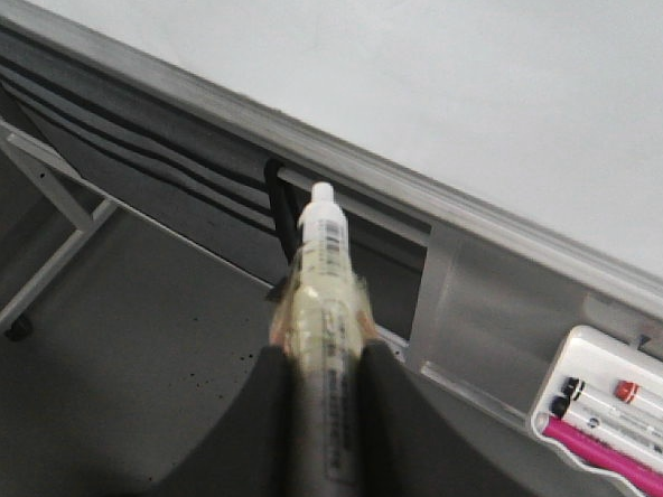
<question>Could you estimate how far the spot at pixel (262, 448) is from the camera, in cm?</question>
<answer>7.7</answer>
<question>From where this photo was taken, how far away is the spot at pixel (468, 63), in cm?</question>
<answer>24.8</answer>
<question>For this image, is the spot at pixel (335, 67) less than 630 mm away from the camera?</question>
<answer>Yes</answer>
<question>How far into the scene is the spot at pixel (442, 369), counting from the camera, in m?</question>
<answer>0.627</answer>
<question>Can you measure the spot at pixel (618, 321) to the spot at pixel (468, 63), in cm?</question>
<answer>21.0</answer>
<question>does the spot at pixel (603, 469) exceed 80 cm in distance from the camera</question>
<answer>No</answer>
